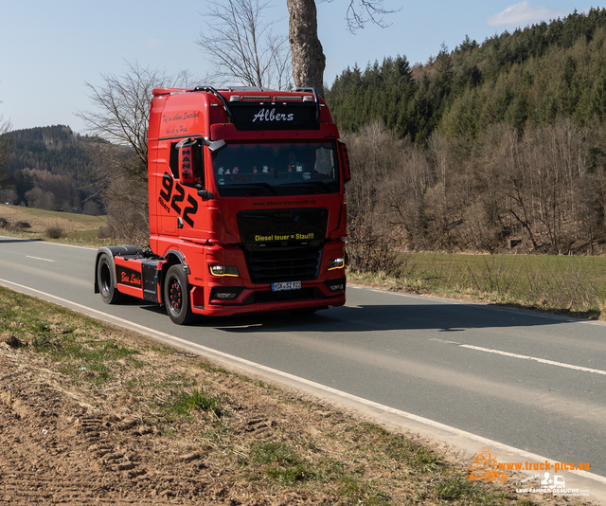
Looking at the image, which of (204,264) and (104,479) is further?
(204,264)

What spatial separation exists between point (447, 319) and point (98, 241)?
26432 millimetres

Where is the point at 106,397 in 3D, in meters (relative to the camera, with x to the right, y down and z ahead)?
(-1.82, 1.34, 5.79)

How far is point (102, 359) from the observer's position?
7.29 metres

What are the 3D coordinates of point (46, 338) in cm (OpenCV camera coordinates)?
(-343, 115, 836)

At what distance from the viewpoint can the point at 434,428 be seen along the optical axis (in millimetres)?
5336

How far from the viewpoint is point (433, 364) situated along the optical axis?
7.59 metres

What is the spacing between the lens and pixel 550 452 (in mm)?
4742

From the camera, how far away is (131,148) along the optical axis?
26969mm

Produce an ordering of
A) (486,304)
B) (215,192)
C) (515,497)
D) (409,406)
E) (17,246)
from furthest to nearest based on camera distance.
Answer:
1. (17,246)
2. (486,304)
3. (215,192)
4. (409,406)
5. (515,497)

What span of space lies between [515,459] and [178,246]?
6.97 metres

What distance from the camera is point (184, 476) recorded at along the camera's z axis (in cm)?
409

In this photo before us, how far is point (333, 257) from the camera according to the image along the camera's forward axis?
1017cm

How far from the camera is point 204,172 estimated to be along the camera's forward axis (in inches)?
374

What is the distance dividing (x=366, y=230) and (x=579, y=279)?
620cm

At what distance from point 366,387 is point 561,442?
7.20ft

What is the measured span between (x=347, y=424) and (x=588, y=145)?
206ft

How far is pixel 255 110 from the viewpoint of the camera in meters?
9.76

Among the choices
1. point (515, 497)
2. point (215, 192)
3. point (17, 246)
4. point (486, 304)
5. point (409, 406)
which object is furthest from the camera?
point (17, 246)

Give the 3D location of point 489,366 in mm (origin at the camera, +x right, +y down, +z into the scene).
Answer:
(2214, 1347, 7438)

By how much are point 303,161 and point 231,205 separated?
139cm

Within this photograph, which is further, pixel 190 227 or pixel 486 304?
pixel 486 304

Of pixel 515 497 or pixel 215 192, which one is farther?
pixel 215 192
